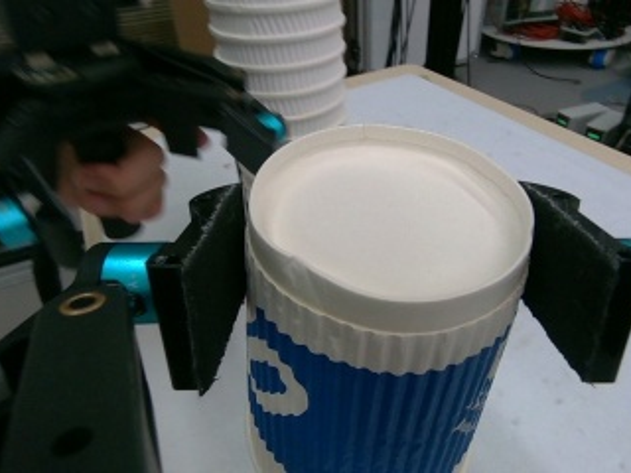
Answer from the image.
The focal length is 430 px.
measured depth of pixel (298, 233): 8.2 centimeters
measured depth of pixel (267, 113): 19.0 centimeters
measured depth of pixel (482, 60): 275.7 centimeters
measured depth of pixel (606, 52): 251.7 centimeters
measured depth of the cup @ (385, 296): 7.0 centimeters
